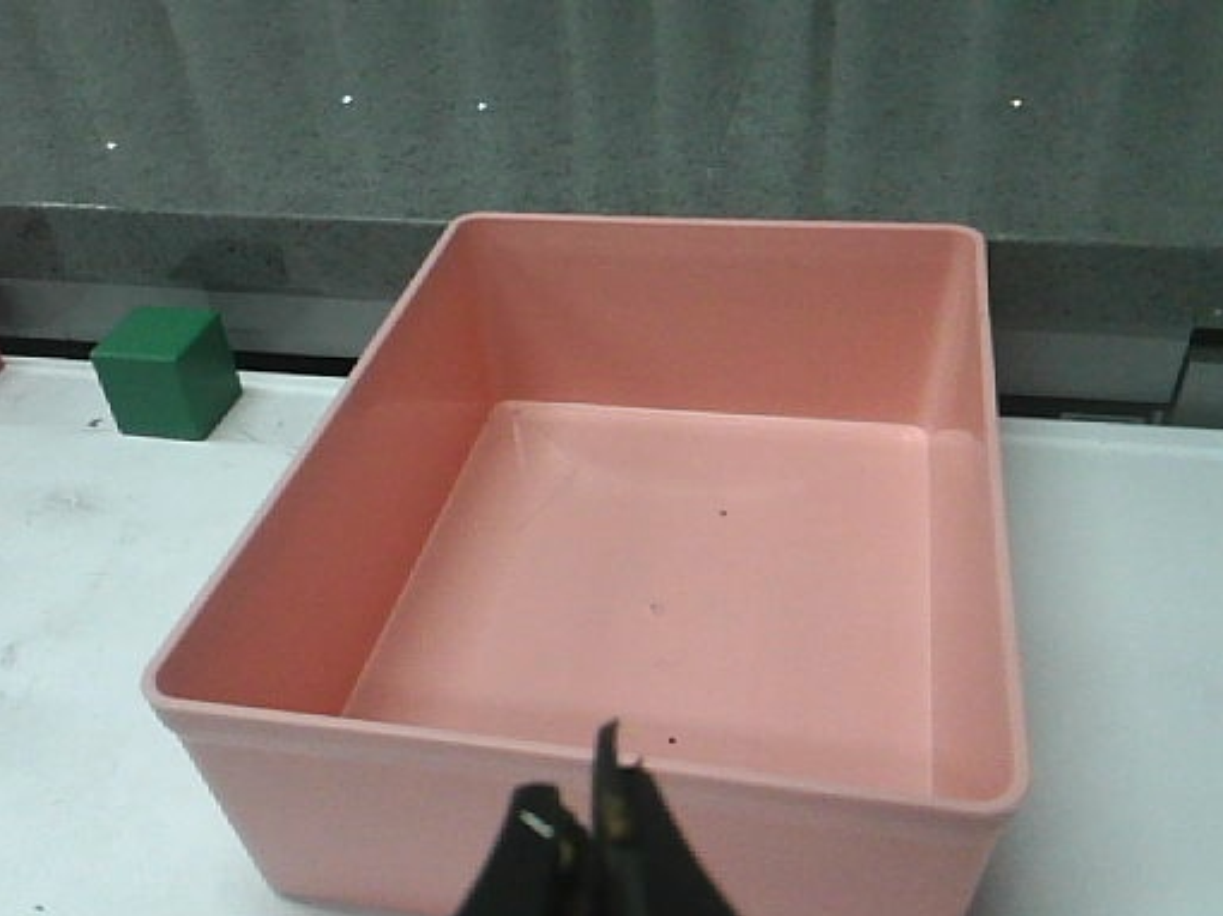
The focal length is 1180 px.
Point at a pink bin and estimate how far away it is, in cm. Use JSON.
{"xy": [655, 473], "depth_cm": 56.0}
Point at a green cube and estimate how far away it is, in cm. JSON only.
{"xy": [166, 370], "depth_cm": 58.8}
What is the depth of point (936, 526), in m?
0.501
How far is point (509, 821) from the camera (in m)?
0.103
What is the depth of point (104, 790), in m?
0.440
